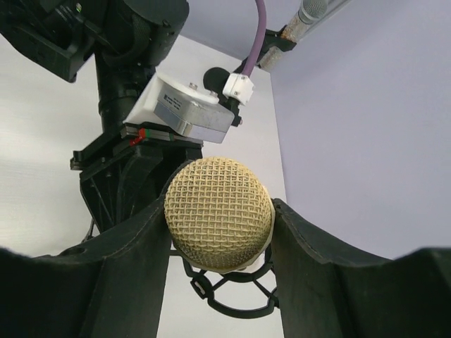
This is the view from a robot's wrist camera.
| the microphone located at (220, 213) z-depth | 4in |
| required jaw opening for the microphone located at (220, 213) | 2in |
